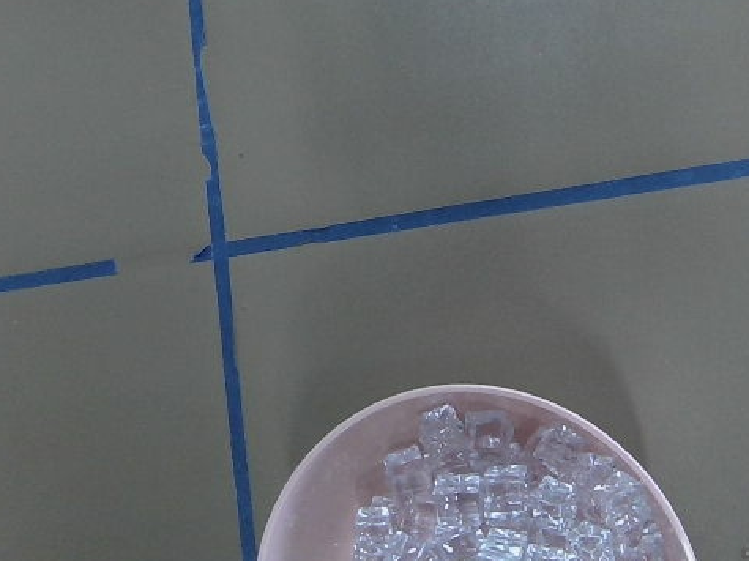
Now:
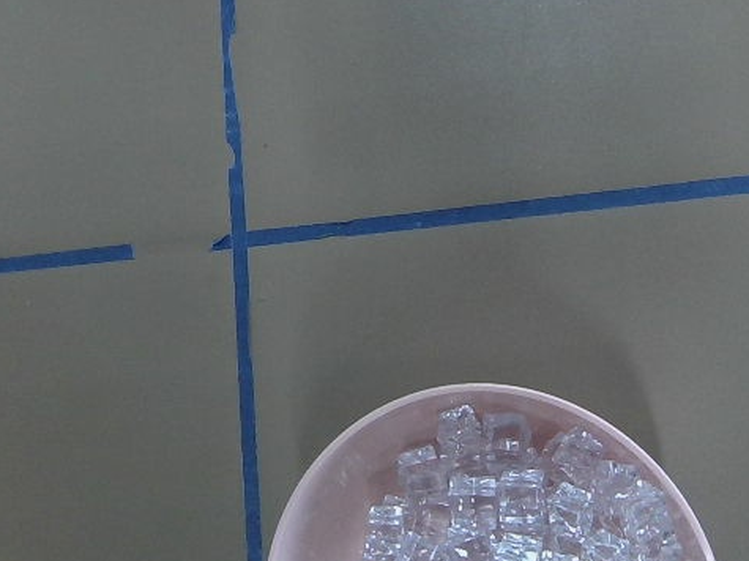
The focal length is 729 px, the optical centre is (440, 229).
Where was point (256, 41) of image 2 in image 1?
[226, 52]
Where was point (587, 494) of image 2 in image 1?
[569, 486]
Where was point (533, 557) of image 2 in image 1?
[517, 551]
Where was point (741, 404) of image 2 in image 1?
[720, 390]
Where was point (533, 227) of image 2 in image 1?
[508, 225]
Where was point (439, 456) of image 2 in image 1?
[423, 455]
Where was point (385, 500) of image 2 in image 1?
[373, 501]
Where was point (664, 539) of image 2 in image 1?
[645, 528]
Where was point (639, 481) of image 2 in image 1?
[618, 472]
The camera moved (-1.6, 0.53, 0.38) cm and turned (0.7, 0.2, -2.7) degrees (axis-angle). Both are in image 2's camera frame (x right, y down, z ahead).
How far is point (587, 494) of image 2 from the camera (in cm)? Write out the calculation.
Match in image 1: (569, 486)
Lens distortion: small
With the camera's turn undone = (569, 486) rotated by (-0.7, -0.2, 2.7) degrees = (554, 502)
Disparity in x = 554 − 587 = -33 px
Pixels from centre = 554 − 440 = 114 px
Depth = (focal length × move right − pixels from centre × move ahead) ÷ disparity = (729 × (-1.6) − 114 × 0.38) ÷ (-33) = (-1166.4 − 43.32) ÷ (-33) = -1209.72 ÷ (-33) = 36.7 cm
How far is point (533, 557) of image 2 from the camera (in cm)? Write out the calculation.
Match in image 1: (517, 551)
Lens distortion: small
With the camera's turn undone = (517, 551) rotated by (-0.7, -0.2, 2.7) degrees = (499, 565)
Disparity in x = 499 − 533 = -34 px
Pixels from centre = 499 − 440 = 59 px
Depth = (focal length × move right − pixels from centre × move ahead) ÷ disparity = (729 × (-1.6) − 59 × 0.38) ÷ (-34) = (-1166.4 − 22.42) ÷ (-34) = -1188.82 ÷ (-34) = 35.0 cm
